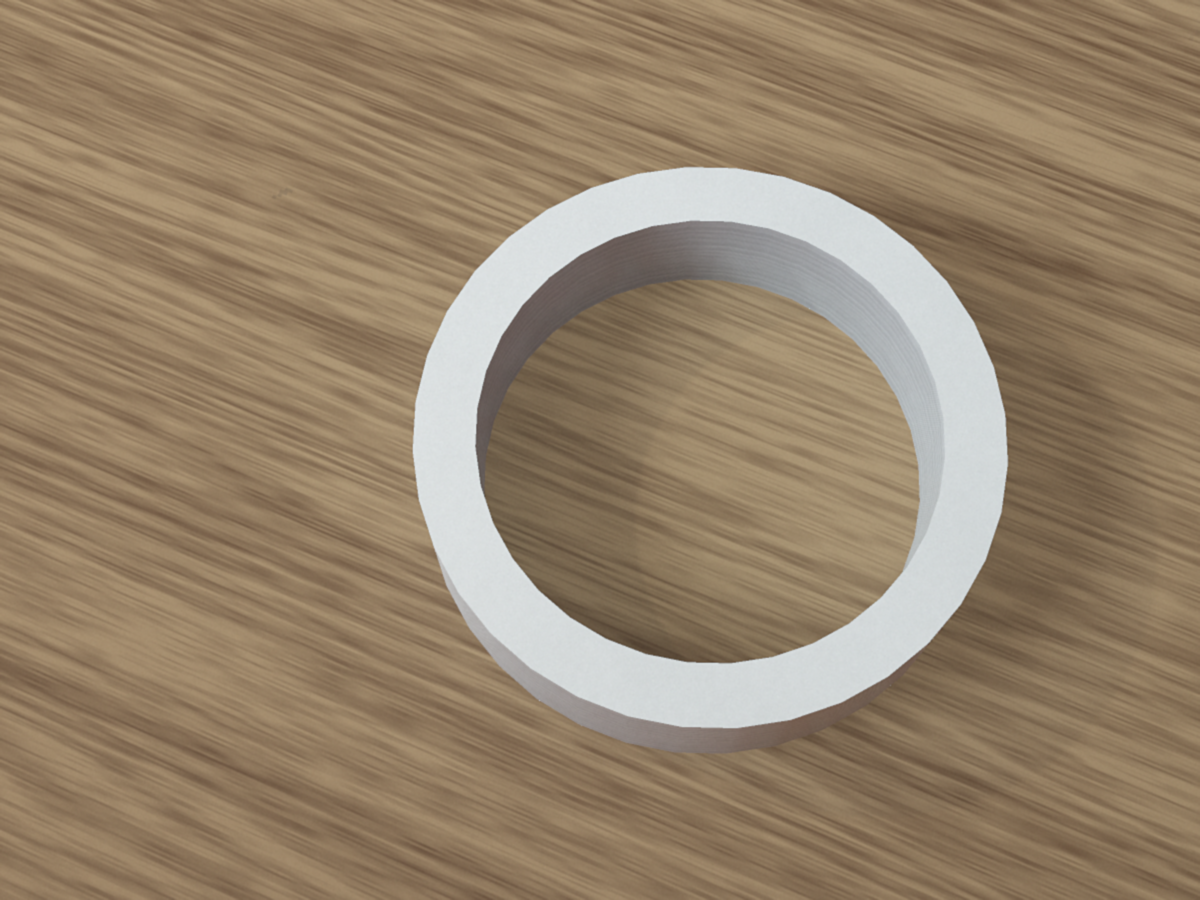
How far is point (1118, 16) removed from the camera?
0.341 meters

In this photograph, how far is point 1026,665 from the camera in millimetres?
300

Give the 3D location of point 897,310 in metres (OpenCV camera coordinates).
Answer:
(0.049, -0.023, 0.295)

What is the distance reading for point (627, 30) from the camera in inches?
13.39

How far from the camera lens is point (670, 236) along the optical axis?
1.001 ft

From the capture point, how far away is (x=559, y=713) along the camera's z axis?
0.298 meters

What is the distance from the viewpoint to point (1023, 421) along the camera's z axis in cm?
31.4

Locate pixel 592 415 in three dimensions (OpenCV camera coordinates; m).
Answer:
(-0.001, -0.006, 0.315)

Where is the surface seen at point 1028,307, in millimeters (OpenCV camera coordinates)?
(77, -26, 321)

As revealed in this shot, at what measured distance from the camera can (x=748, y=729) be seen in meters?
0.276

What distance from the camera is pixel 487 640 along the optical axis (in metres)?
0.289

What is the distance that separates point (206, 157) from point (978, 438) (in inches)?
5.93

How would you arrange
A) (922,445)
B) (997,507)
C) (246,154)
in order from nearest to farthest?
(997,507) → (922,445) → (246,154)

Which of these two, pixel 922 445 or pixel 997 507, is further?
pixel 922 445

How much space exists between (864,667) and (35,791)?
0.449 ft

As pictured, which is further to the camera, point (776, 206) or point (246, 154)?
point (246, 154)

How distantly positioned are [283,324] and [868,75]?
119 mm

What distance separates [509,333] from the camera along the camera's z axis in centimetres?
29.8

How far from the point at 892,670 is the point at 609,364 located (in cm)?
7.8

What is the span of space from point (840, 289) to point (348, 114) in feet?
0.325

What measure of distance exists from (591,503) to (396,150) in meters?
0.078

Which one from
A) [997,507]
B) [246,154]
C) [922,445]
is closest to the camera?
[997,507]

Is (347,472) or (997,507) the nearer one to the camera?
(997,507)
